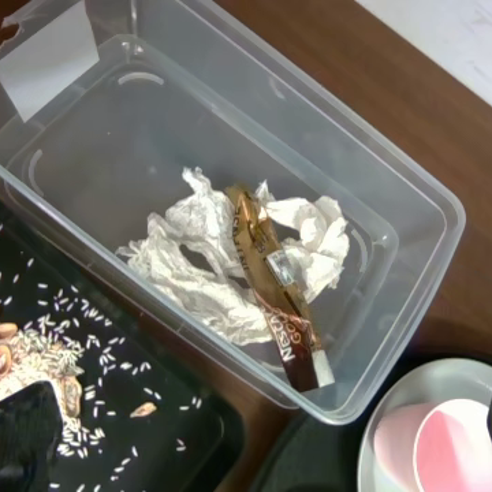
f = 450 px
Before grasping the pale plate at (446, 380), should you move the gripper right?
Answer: Yes.
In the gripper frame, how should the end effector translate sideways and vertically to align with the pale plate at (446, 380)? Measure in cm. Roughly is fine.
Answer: The gripper should go 15 cm to the right and 20 cm down.
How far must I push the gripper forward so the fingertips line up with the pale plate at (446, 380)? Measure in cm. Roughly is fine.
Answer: 23 cm more.
